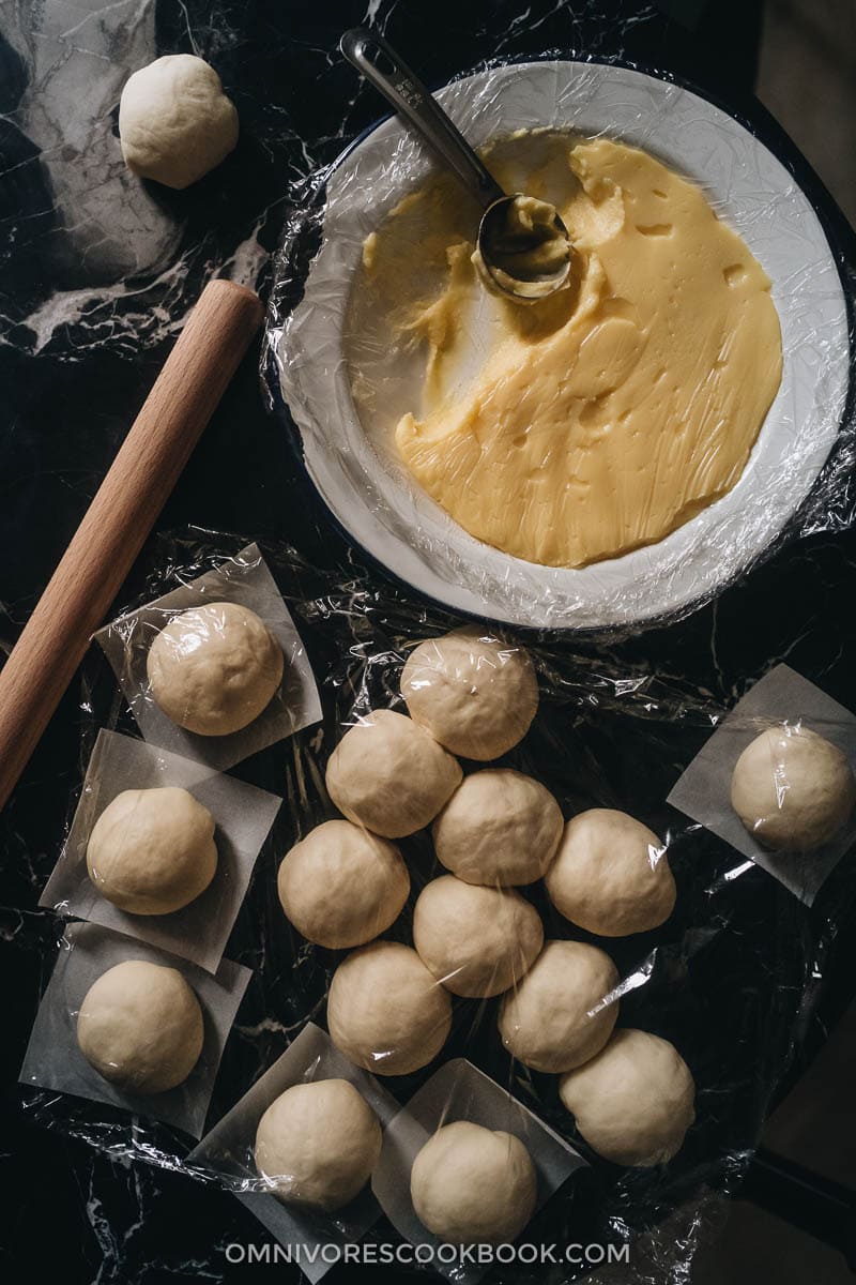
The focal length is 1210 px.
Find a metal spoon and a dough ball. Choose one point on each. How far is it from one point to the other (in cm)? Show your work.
Metal spoon: pixel (461, 159), depth ~ 46.4 cm
Dough ball: pixel (631, 1099), depth ~ 43.8 cm
Offset across the image ~ 35.5 cm
Depth offset = 46.4 - 43.8 = 2.6 cm
Total distance = sqrt(offset across the image**2 + depth offset**2) = sqrt(35.5**2 + 2.6**2) = 35.6 cm
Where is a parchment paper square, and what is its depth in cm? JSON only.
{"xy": [231, 842], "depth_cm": 46.5}
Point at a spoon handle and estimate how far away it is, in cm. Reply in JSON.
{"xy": [418, 109], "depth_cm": 45.4}
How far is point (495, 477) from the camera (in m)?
0.474
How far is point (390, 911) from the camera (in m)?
0.451
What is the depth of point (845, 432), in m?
0.467
